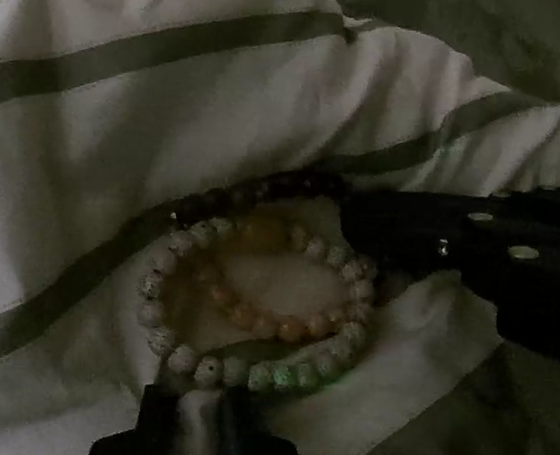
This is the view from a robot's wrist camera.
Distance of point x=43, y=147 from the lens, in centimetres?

9.6 centimetres

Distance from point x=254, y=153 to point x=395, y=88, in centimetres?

5.0 centimetres

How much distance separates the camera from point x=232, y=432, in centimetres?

9.5 centimetres

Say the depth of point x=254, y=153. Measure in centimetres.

13.4 centimetres

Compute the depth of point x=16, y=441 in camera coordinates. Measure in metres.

0.086 metres

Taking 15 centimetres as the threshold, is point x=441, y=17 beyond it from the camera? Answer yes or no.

yes

